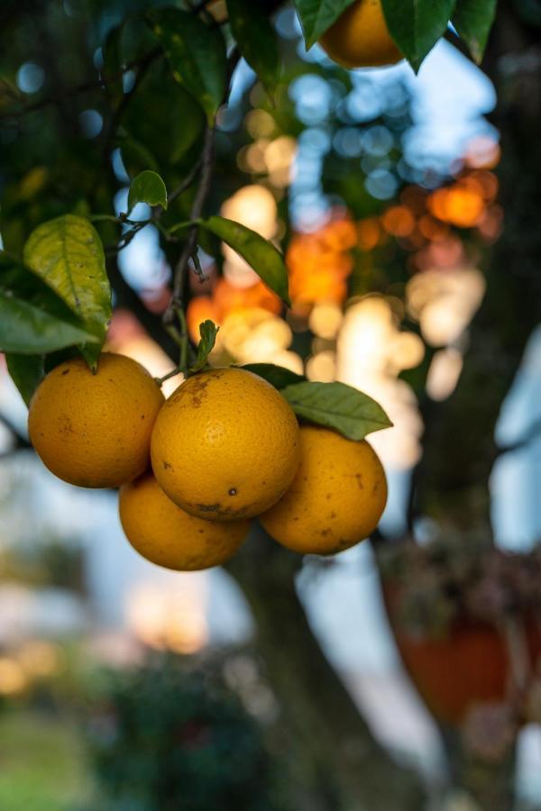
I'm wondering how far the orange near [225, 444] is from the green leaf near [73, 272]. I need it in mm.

They're about 109 mm apart.

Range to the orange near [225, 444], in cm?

Roughly 64.1 cm from the viewpoint.

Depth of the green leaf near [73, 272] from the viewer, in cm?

Roughly 63.2 cm from the viewpoint.

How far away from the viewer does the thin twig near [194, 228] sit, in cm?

Close to 68.9 cm.

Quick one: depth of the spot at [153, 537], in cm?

I'd say 70.7 cm.

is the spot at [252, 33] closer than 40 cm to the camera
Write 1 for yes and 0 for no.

0

